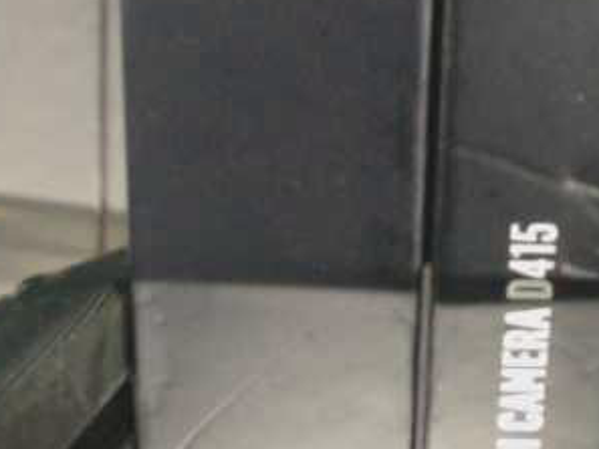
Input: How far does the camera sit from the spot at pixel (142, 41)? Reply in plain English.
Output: It's roughly 12.2 centimetres from the lens.
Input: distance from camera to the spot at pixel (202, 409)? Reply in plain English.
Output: Roughly 14.2 centimetres.
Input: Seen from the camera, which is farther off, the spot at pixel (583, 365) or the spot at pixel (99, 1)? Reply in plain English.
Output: The spot at pixel (99, 1).
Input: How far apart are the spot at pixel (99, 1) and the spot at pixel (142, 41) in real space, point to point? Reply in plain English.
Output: They're about 15.9 centimetres apart.
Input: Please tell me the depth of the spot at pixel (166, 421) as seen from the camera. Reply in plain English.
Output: It's roughly 14.3 centimetres from the lens.
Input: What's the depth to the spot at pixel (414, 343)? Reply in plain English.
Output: Roughly 13.5 centimetres.
